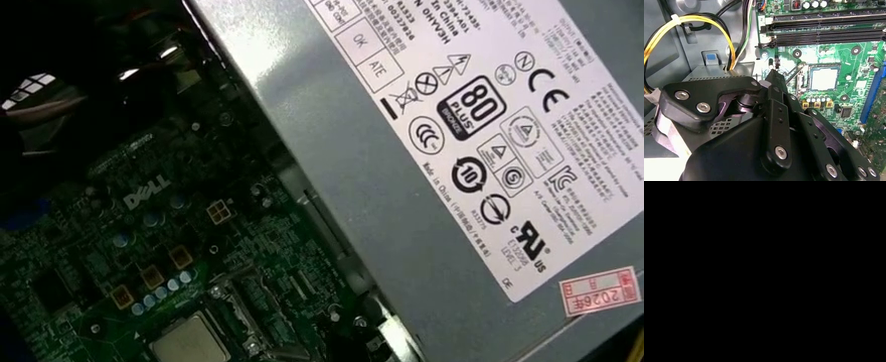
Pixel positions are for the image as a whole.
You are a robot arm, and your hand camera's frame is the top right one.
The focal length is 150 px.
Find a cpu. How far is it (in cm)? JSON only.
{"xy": [824, 78], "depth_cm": 20.9}
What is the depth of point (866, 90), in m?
0.223
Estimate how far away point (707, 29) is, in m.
0.196
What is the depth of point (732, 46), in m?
0.166
